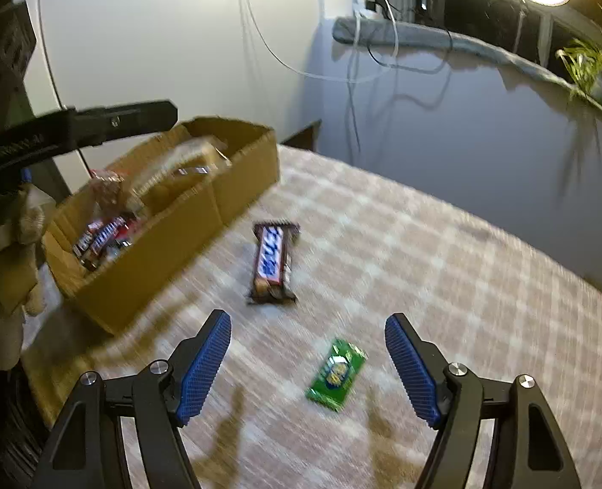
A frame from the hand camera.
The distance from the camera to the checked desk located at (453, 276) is 20.0 centimetres.
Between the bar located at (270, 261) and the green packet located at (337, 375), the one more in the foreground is the green packet.
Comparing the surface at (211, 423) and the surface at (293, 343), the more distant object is the surface at (293, 343).
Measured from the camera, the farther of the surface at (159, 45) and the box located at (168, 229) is the surface at (159, 45).
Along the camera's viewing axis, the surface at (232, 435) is 12.9 centimetres out.
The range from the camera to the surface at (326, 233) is 24.0 centimetres.
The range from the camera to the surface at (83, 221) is 23.9 centimetres.
